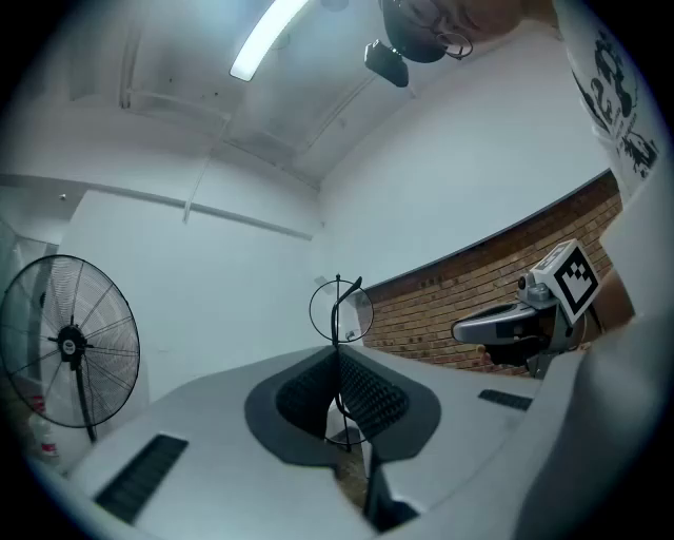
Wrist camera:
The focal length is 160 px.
### Compute the depth of pixel (220, 280) in camera coordinates. Answer in m.
1.09 m

### Is pixel (379, 265) more than 3 m from where the picture was taken?
nope

### camera to pixel (343, 132) distance pls
Answer in m.
1.64 m

